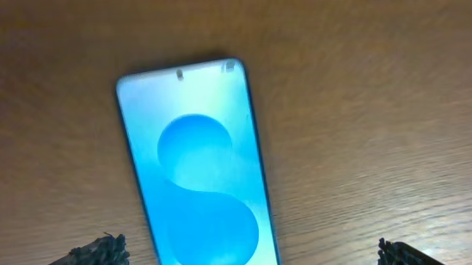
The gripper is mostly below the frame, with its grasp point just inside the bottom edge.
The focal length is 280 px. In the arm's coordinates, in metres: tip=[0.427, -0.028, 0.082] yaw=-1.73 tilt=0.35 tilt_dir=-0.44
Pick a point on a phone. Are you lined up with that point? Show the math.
Phone: pixel (186, 108)
Where the gripper would land: (244, 194)
Error right in the image ≈ -0.034 m
Error up in the image ≈ 0.052 m
Image right, in the arm's axes = (cos(yaw), sin(yaw)) = (cos(-1.73), sin(-1.73)) = (-0.159, -0.987)
Image up, in the arm's axes = (-sin(yaw), cos(yaw)) = (0.987, -0.159)
Move = error right × image right + error up × image up = -0.034 × (-0.159, -0.987) + 0.052 × (0.987, -0.159) = (0.057, 0.025) m
New position = tip + move = (0.427, -0.028) + (0.057, 0.025) = (0.484, -0.003) m
Distance to move = √(0.057² + 0.025²) = 0.062 m
Lined up (within 0.02 m)? 0.062 ≥ 0.02, so no
